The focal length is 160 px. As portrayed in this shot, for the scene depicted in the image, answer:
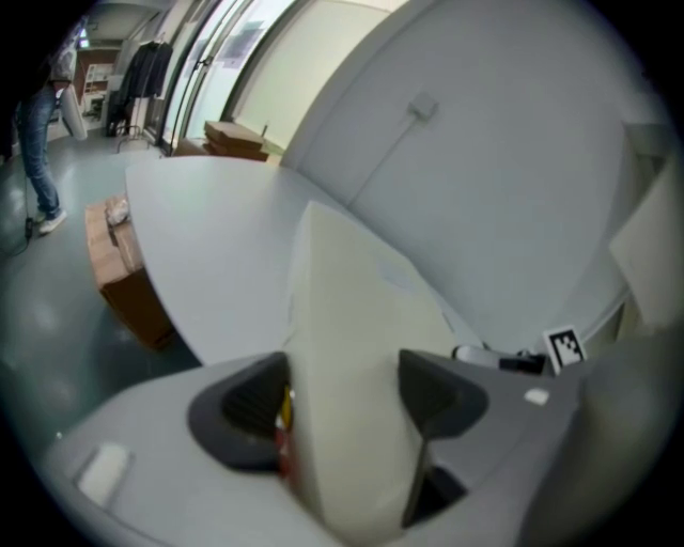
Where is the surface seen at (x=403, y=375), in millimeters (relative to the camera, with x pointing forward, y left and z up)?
(84, -37, -62)

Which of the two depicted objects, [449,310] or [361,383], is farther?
[449,310]

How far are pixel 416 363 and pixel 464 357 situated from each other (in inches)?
5.21

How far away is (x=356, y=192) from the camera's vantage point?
606 mm

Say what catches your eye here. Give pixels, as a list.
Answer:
- folder [353, 342]

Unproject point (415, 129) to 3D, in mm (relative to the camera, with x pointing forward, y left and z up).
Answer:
(435, -262, 516)

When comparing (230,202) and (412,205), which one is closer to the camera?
(230,202)

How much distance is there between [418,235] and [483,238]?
0.911ft

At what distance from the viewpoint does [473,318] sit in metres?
0.669

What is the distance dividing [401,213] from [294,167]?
49.0 centimetres

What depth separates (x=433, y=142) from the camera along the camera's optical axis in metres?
0.437

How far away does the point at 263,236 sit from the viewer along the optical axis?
25.2 centimetres

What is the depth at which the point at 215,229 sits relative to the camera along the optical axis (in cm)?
20.0

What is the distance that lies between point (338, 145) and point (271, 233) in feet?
1.701

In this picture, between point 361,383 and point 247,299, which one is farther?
point 247,299

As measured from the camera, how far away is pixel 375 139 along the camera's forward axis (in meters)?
0.491

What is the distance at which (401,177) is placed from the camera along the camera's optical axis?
53.3 centimetres

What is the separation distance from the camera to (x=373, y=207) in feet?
2.015
